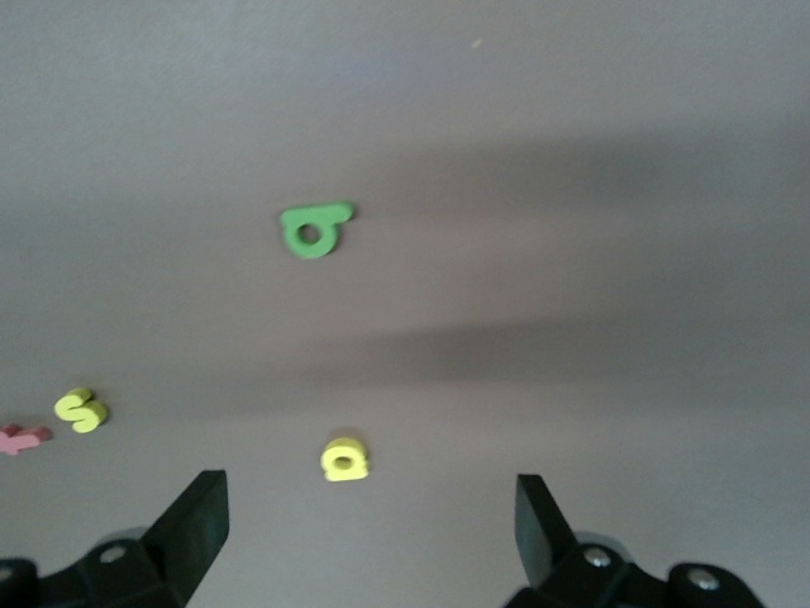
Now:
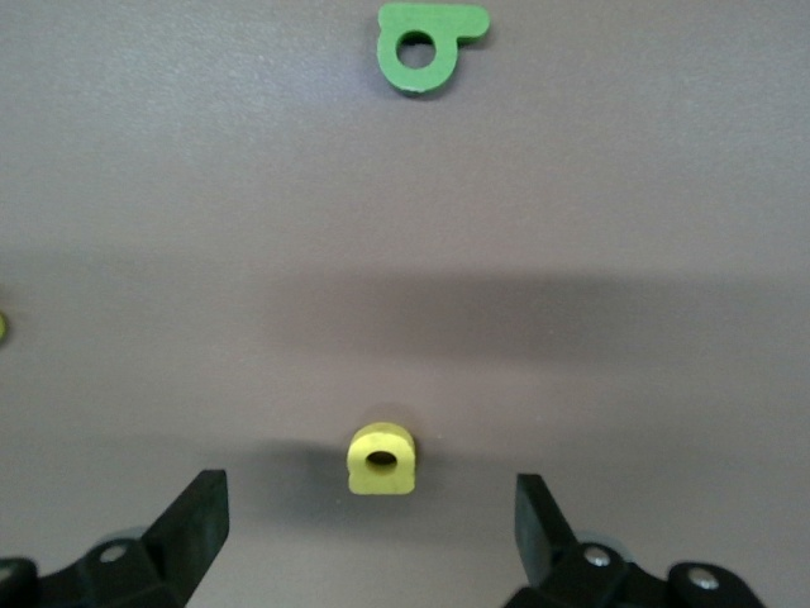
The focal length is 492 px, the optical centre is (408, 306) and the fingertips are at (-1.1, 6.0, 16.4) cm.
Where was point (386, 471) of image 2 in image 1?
[347, 467]
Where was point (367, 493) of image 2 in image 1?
[337, 480]
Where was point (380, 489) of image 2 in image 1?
[345, 477]
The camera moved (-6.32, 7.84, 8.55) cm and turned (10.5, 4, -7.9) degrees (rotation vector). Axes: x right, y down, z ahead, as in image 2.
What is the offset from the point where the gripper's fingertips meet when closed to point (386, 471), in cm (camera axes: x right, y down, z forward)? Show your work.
Match in image 1: (347, 467)
Lens distortion: small
Corrected for the turn = (347, 467) rotated by (-10.5, -4, 7.9) degrees = (275, 563)
Shift in x = 275 - 386 = -111 px
Pixels from centre = 275 - 408 = -133 px
Depth = (focal length * move right - pixels from centre * move ahead) / shift = (492 * (-6.32) - (-133) * 8.55) / (-111) = (-3109.44 - (-1137.15)) / (-111) = -1972.29 / (-111) = 17.8 cm
Right of the camera = (x - centre x) * depth / focal length = (386 - 408) * 17.8 / 492 = -0.8 cm
Down from the camera = (y - centre y) * depth / focal length = (471 - 306) * 17.8 / 492 = 6.0 cm
From the fingertips = (right, down, depth) - fingertips = (-0.8, 6.0, 17.8) - (-1.1, 6.0, 16.4) = (0.3, 0.0, 1.4) cm
Would closing now pinch that exact spot? maybe
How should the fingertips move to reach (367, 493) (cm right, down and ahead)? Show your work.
Match in image 1: (337, 480)
Lens distortion: small
Corrected for the turn = (337, 480) rotated by (-10.5, -4, 7.9) degrees = (261, 578)
Shift in x = 261 - 367 = -106 px
Pixels from centre = 261 - 408 = -147 px
Depth = (focal length * move right - pixels from centre * move ahead) / shift = (492 * (-6.32) - (-147) * 8.55) / (-106) = (-3109.44 - (-1256.85)) / (-106) = -1852.59 / (-106) = 17.5 cm
Right of the camera = (x - centre x) * depth / focal length = (367 - 408) * 17.5 / 492 = -1.5 cm
Down from the camera = (y - centre y) * depth / focal length = (493 - 306) * 17.5 / 492 = 6.7 cm
From the fingertips = (right, down, depth) - fingertips = (-1.5, 6.7, 17.5) - (-1.1, 6.0, 16.4) = (-0.4, 0.7, 1.1) cm
Would closing now pinch that exact spot? maybe
